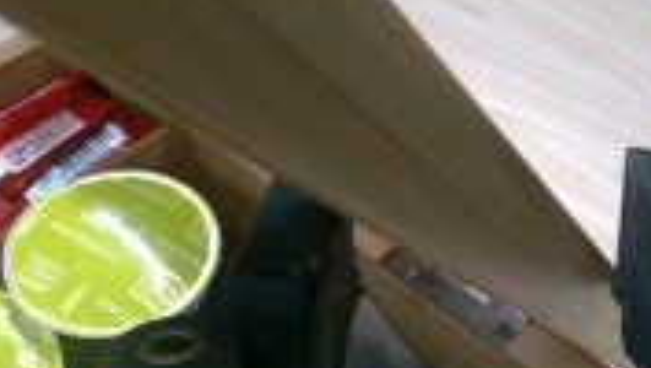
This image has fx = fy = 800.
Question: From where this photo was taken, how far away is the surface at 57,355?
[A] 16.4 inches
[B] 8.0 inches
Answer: B

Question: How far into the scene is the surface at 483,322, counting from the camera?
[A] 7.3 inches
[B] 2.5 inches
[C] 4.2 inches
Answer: A

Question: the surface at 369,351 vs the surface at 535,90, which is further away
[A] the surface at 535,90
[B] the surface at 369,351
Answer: A

